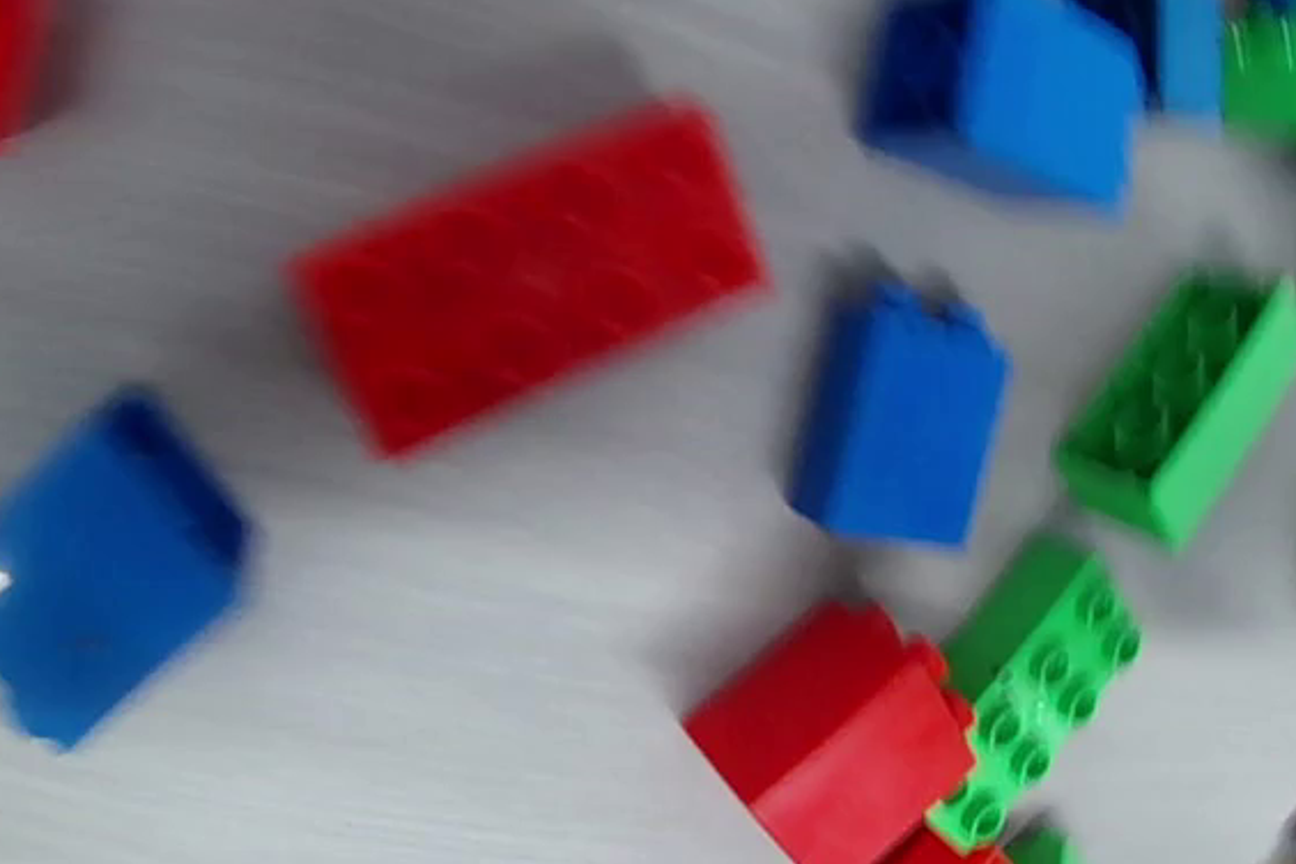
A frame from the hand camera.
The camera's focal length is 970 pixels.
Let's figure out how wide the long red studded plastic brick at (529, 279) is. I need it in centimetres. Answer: Best guess: 3.1 cm.
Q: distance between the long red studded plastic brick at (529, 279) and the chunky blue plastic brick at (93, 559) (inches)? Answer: It's about 2.8 in.
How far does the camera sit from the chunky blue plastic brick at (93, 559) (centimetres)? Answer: Its depth is about 11.3 cm.
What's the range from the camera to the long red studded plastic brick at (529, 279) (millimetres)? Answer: 133 mm.
